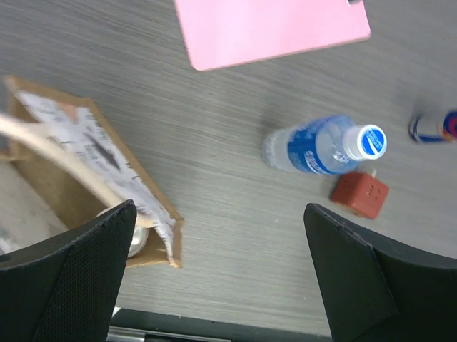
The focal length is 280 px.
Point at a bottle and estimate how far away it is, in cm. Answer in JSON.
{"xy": [327, 145], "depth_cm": 27.6}
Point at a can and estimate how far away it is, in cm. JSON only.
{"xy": [427, 128], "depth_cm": 46.1}
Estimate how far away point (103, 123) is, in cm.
38.3
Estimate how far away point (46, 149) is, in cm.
18.8
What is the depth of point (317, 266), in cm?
13.1
